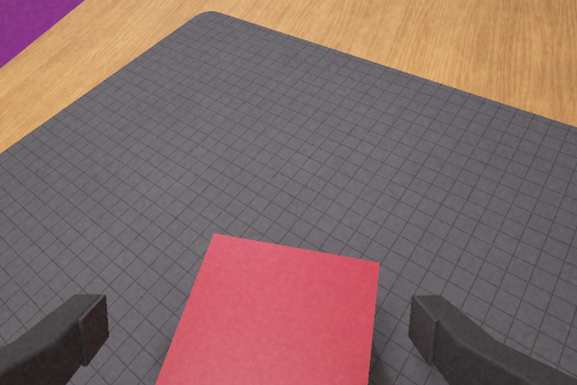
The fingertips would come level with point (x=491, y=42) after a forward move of 172 millimetres.
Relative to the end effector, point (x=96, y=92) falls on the left.
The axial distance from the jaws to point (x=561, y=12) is 187 millimetres.
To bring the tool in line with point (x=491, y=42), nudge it right.
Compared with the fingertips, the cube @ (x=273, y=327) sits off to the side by 4 millimetres to the right.
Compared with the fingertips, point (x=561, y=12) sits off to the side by 232 millimetres to the right.
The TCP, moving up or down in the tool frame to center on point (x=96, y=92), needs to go 87 millimetres up.
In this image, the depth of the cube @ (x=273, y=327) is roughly 108 millimetres.
